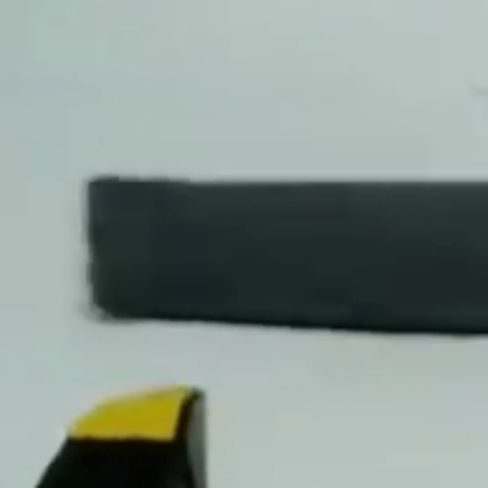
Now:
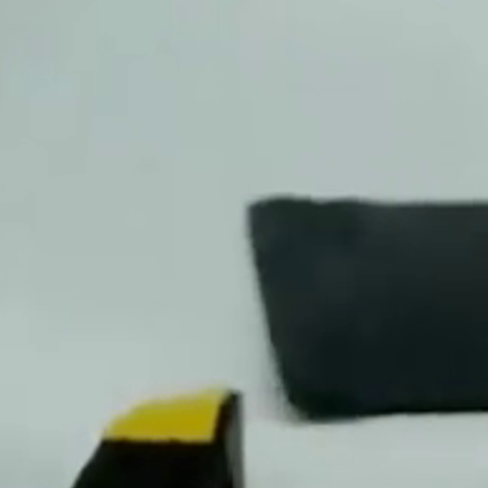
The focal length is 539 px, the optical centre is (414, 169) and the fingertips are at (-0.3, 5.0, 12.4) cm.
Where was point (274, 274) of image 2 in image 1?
[101, 234]
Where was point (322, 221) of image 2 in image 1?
[140, 194]
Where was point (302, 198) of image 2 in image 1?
[127, 176]
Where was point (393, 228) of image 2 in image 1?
[203, 201]
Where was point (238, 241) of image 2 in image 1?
[75, 216]
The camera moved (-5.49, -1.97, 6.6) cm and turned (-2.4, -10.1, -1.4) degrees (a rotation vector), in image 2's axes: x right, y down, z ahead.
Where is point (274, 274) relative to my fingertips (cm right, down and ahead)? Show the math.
Same point in image 1: (101, 234)
Lens distortion: large, but it has little effect on this depth
Corrected for the turn = (101, 234) rotated by (2.4, 10.1, 1.4) degrees = (217, 201)
Parallax in y = 201 − 274 = -73 px
Pixels from centre = 201 − 169 = 32 px
Depth = (focal length × move down − pixels from centre × move ahead) ÷ parallax = (539 × (-1.97) − 32 × 6.6) ÷ (-73) = (-1061.83 − 211.2) ÷ (-73) = -1273.03 ÷ (-73) = 17.4 cm
Right of the camera ≈ -4.7 cm
Down from the camera ≈ 3.5 cm
Offset = (right, down, depth) − fingertips = (-4.7, 3.5, 17.4) − (-0.3, 5.0, 12.4) = (-4.4, -1.5, 5.0) cm
Would closing now pinch that exact spot? no
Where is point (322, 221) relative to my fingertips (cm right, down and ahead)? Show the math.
Same point in image 1: (140, 194)
Lens distortion: too large to triangulate
Depth ≈ 19.8 cm
Right of the camera = (x − centre x) × depth ÷ focal length = (322 − 414) × 19.8 ÷ 539 = -3.4 cm
Down from the camera = (y − centre y) × depth ÷ focal length = (221 − 169) × 19.8 ÷ 539 = 1.9 cm
Offset = (right, down, depth) − fingertips = (-3.4, 1.9, 19.8) − (-0.3, 5.0, 12.4) = (-3.1, -3.1, 7.4) cm
Would closing now pinch that exact spot? no
